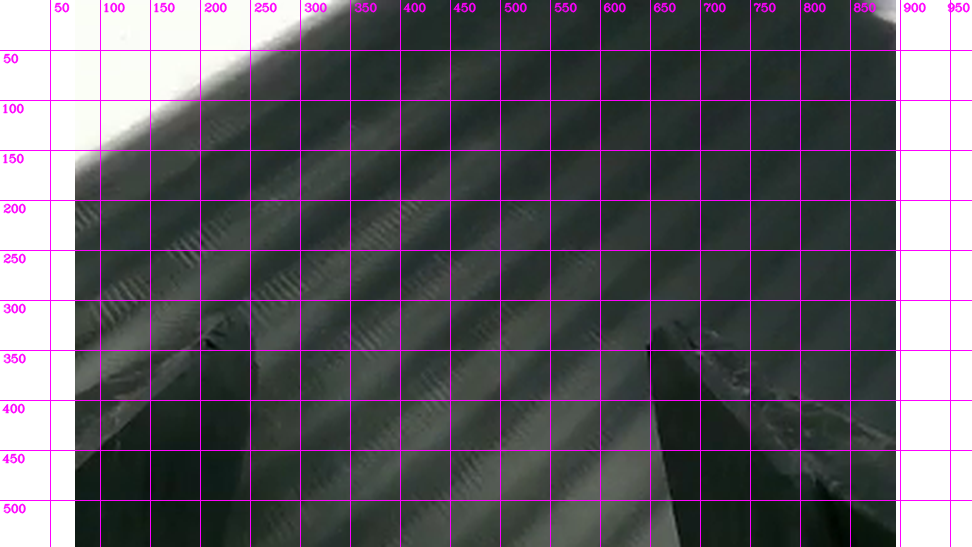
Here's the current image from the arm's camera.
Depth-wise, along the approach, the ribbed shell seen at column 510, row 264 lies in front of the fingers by 6.7 cm.
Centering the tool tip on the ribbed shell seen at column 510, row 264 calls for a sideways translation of 1.2 cm right.
